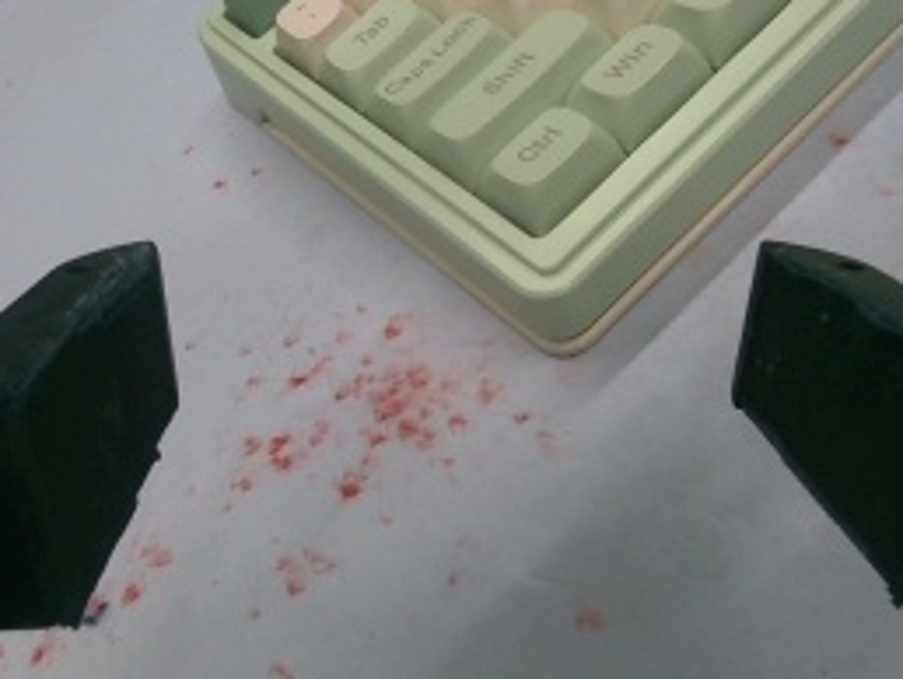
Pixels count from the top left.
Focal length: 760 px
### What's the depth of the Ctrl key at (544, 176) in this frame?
13.3 centimeters

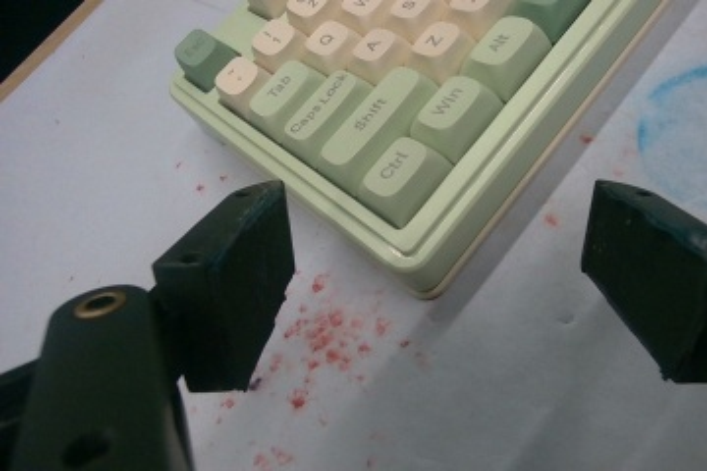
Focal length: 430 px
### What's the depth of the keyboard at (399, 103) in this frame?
12.1 centimeters

